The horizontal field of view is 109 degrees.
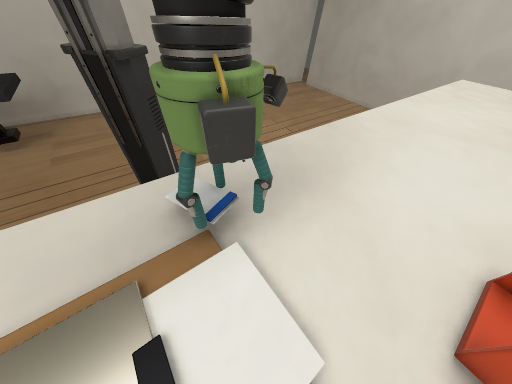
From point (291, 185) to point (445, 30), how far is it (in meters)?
2.939

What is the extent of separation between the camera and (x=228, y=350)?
0.157 meters

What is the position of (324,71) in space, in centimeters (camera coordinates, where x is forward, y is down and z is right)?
(306.0, -201.7, 114.7)

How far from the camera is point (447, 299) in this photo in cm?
20.9

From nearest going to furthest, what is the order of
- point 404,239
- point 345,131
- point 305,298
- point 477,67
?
point 305,298
point 404,239
point 345,131
point 477,67

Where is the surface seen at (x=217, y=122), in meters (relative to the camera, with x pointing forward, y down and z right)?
(0.103, -0.039, -0.022)

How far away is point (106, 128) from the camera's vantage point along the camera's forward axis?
1.873 m

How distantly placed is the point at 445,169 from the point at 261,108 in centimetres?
47.2

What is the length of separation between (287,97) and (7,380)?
3.230 meters

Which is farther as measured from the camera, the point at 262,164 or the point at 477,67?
the point at 477,67

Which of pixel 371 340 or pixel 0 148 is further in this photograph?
pixel 0 148

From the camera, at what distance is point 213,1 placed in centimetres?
9.6

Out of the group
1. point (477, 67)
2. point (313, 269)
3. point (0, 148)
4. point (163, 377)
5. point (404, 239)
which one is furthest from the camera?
point (477, 67)

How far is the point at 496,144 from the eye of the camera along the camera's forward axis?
0.490 m

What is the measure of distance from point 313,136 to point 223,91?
1.324 ft

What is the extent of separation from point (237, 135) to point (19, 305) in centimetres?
27.6

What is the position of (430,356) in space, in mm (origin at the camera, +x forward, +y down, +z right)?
(172, 155, 164)

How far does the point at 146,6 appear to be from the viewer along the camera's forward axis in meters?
1.835

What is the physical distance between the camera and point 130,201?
0.923ft

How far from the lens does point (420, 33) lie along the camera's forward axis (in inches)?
79.67

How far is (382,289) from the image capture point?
0.212 metres

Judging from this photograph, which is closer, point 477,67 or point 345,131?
point 345,131

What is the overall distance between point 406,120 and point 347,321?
0.643 meters
